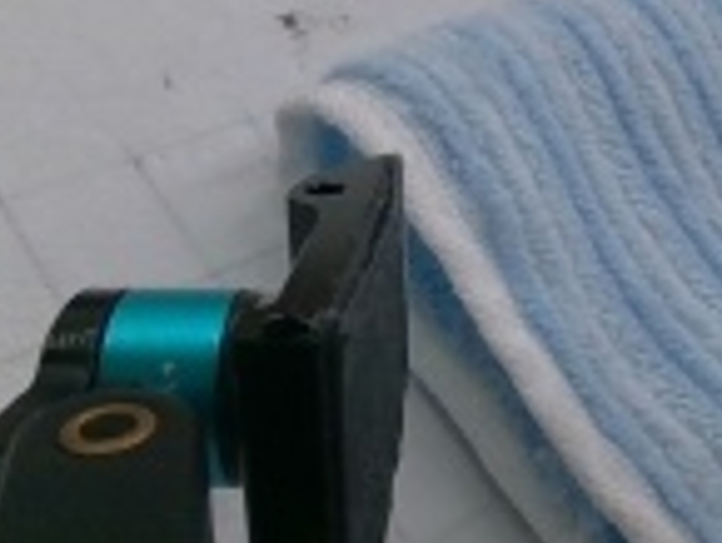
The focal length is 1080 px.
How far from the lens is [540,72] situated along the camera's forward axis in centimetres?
17.1

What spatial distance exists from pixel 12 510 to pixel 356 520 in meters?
0.025

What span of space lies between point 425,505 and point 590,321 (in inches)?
1.45

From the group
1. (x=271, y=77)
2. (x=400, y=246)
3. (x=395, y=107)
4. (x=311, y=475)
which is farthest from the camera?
(x=271, y=77)

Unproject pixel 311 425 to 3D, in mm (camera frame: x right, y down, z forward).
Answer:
(-3, 10, 76)

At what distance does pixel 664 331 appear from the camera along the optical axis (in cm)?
15.8

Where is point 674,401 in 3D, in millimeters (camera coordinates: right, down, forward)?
(45, 18, 151)

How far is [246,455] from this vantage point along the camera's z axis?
0.078 metres

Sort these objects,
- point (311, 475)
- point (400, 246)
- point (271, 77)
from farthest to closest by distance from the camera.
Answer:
point (271, 77), point (400, 246), point (311, 475)

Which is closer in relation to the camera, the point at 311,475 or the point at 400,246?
the point at 311,475

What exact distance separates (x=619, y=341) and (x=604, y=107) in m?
0.043

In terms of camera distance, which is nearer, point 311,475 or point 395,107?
point 311,475

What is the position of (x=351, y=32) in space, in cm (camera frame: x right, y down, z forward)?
(-0.1, -4.3, 19.2)

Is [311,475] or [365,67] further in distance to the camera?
[365,67]

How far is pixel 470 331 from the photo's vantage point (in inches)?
5.66

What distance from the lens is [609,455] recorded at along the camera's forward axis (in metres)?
0.134

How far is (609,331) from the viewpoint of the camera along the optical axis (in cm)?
15.4

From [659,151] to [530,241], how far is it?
3.6cm

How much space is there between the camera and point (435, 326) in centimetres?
14.7

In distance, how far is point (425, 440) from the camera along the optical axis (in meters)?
0.144

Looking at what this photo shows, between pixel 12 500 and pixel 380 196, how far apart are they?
42mm

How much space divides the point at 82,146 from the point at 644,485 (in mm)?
93

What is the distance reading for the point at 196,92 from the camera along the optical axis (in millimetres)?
175
